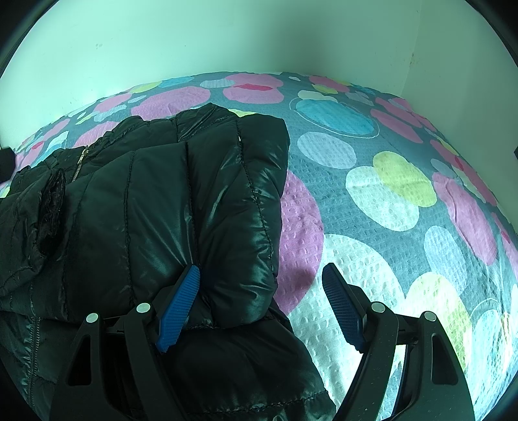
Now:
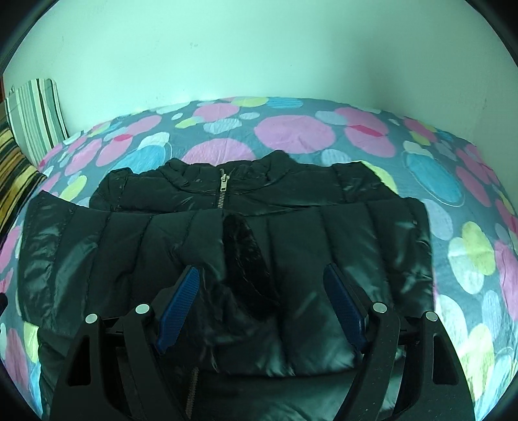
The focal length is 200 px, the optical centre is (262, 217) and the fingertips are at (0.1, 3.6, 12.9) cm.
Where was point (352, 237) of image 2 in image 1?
[155, 174]
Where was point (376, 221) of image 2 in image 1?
[190, 153]
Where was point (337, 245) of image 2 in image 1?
[132, 181]
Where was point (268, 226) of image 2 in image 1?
[90, 180]
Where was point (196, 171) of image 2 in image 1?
[68, 153]
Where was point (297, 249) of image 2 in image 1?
[97, 192]
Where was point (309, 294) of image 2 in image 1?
[94, 229]
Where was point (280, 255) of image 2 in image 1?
[84, 200]
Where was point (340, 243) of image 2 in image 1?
[136, 178]
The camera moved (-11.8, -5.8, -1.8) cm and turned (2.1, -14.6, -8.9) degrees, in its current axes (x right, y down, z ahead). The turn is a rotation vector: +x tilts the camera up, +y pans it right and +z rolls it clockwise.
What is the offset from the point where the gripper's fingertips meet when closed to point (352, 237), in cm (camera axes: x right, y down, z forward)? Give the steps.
In image 1: (155, 174)
Lens distortion: too large to triangulate
Depth ≈ 17.3 cm
Right of the camera ≈ 8.4 cm
Down from the camera ≈ 1.9 cm
From the fingertips = (right, down, depth) - fingertips = (8.4, 1.9, 17.3) - (0.1, 3.6, 12.9) = (8.3, -1.7, 4.4) cm
Between the fingers? no
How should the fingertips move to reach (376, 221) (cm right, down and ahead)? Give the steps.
In image 1: (190, 153)
Lens distortion: too large to triangulate
Depth ≈ 17.6 cm
Right of the camera ≈ 11.3 cm
Down from the camera ≈ 0.4 cm
From the fingertips = (right, down, depth) - fingertips = (11.3, 0.4, 17.6) - (0.1, 3.6, 12.9) = (11.2, -3.2, 4.7) cm
Between the fingers? no
